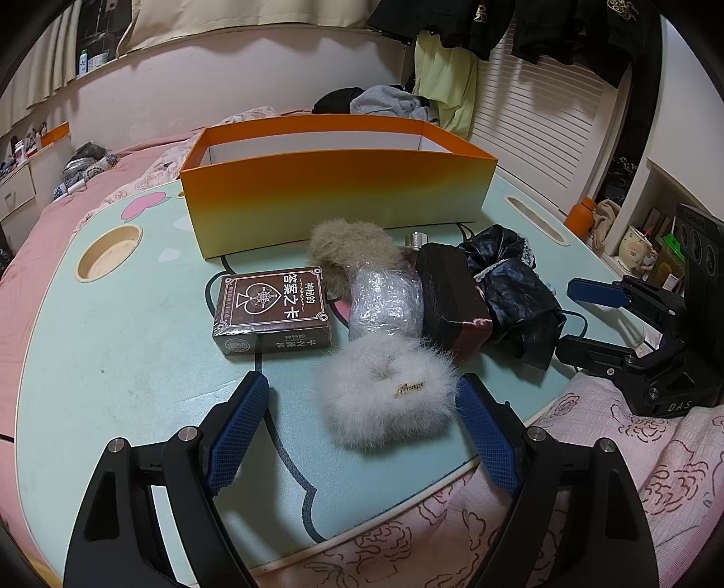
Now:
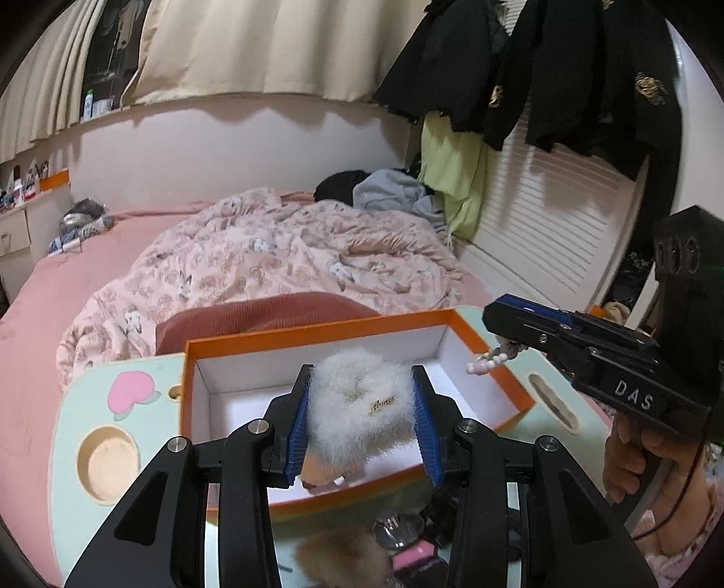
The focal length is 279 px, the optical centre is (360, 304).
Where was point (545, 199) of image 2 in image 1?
[534, 105]
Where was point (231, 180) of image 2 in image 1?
[230, 105]
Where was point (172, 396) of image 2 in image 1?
[181, 195]
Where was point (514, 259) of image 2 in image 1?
[507, 159]
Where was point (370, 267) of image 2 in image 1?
hidden
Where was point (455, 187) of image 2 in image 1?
[448, 96]
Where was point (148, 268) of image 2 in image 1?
[156, 172]
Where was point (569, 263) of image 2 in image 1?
[558, 161]
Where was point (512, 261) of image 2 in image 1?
[505, 161]
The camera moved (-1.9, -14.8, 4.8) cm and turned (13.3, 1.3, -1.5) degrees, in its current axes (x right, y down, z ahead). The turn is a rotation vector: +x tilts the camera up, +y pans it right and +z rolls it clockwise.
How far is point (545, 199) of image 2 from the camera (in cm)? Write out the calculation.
In image 1: (534, 105)
Lens distortion: too large to triangulate
Depth by eye ≈ 68.9 cm
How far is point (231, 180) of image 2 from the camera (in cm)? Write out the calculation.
In image 1: (230, 105)
Lens distortion: too large to triangulate
Depth by eye ≈ 114.7 cm
